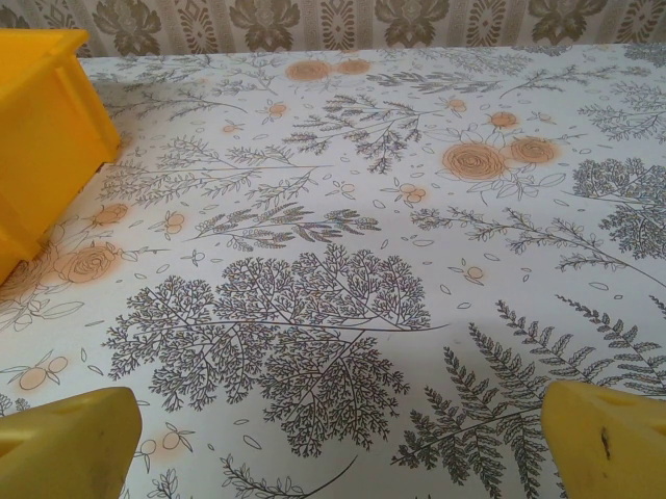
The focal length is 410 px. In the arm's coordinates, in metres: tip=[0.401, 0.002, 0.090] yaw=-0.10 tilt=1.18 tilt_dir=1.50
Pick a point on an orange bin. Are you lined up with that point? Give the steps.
Orange bin: pixel (42, 134)
Going straight down, the gripper lands at: (352, 484)
Offset right in the picture ~ -0.168 m
Offset up in the picture ~ 0.166 m
Picture right, in the arm's axes = (cos(yaw), sin(yaw)) = (cos(-0.10), sin(-0.10)) = (0.995, -0.100)
Picture up, in the arm's axes = (-sin(yaw), cos(yaw)) = (0.100, 0.995)
Move = offset right * picture right + offset up * picture up = -0.168 * (0.995, -0.100) + 0.166 * (0.100, 0.995) = (-0.151, 0.182) m
New position = tip + move = (0.401, 0.002) + (-0.151, 0.182) = (0.250, 0.184) m
Distance to move = sqrt((-0.151)**2 + 0.182**2) = 0.236 m
Lined up (within 0.02 m)? 0.236 >= 0.02, so no
